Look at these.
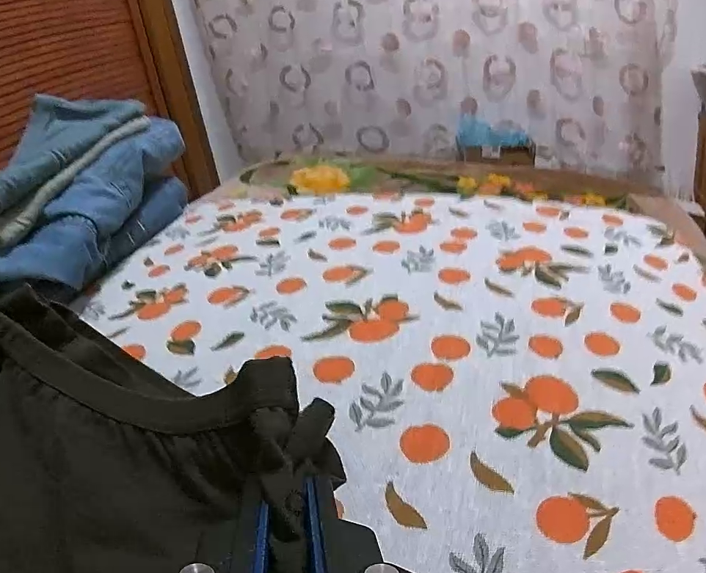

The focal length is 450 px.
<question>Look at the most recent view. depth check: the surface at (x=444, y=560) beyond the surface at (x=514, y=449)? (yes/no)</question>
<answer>no</answer>
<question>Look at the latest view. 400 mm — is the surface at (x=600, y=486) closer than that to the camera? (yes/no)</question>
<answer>yes</answer>
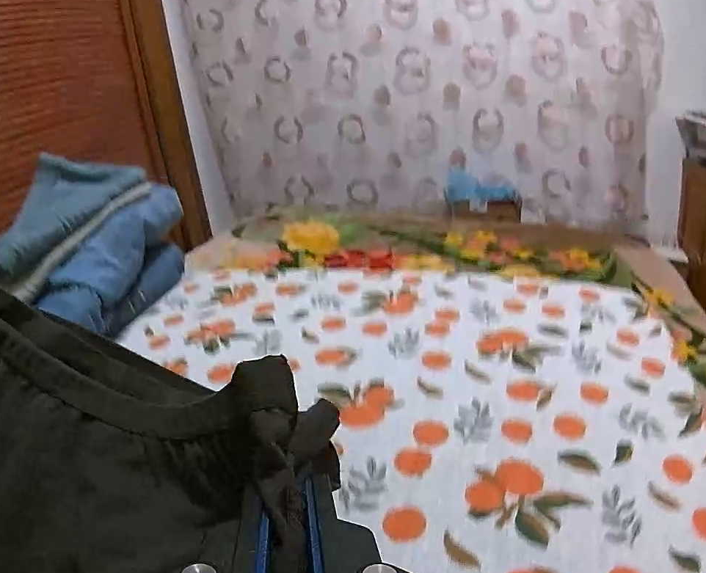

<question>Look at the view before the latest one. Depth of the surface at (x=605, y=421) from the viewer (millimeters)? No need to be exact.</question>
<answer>179 mm</answer>
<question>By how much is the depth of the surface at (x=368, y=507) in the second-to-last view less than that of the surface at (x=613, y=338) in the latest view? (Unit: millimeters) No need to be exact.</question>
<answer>169 mm</answer>
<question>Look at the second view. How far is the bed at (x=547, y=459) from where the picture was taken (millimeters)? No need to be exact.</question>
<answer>224 mm</answer>
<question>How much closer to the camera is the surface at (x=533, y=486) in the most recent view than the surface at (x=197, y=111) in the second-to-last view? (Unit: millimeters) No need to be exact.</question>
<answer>1998 mm</answer>
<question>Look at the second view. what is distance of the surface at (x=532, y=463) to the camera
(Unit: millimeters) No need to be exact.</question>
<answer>222 mm</answer>
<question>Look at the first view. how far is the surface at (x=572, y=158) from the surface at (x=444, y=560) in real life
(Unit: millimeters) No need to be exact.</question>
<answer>2106 mm</answer>
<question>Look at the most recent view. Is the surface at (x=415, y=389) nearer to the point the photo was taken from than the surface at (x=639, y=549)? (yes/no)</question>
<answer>no</answer>
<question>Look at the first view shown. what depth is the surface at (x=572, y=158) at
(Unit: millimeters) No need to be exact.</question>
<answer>1858 mm</answer>
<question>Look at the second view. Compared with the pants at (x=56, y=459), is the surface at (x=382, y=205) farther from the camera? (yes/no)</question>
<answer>yes</answer>
